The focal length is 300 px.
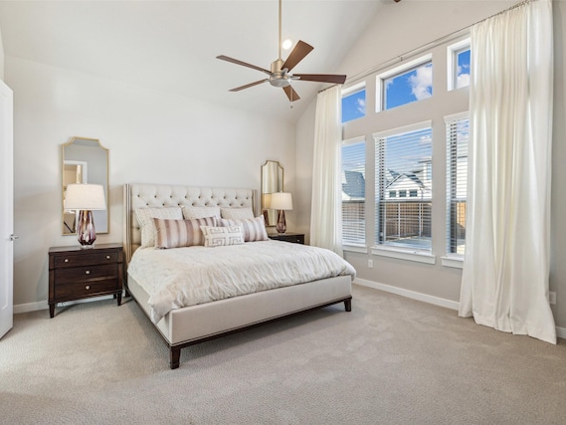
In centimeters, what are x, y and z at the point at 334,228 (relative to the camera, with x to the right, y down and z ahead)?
(84, 26, 489)

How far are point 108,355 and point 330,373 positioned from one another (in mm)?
1750

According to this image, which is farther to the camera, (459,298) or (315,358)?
(459,298)

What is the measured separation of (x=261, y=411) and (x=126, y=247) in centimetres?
309

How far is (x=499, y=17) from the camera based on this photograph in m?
3.02

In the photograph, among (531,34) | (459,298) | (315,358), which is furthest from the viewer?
(459,298)

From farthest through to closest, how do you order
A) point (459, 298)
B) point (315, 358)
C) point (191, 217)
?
point (191, 217), point (459, 298), point (315, 358)

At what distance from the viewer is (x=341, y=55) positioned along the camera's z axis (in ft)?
15.7

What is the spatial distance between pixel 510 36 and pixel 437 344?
3018 millimetres

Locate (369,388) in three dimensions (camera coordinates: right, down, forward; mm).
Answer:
(565, 1148, 1968)

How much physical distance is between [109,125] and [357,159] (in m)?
3.56

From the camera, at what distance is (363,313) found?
11.1 feet

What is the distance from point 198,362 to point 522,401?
7.08ft

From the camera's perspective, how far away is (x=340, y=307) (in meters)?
3.64

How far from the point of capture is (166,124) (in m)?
4.49

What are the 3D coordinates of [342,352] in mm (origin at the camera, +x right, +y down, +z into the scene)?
(487, 1141, 2459)

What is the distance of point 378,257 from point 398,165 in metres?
1.34

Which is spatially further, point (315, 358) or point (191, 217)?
point (191, 217)

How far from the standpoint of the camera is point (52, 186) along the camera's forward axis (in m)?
3.70

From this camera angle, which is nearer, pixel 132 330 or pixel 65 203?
pixel 132 330

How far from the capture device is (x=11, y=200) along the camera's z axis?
2918mm

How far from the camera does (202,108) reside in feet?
15.8

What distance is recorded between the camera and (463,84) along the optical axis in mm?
3546
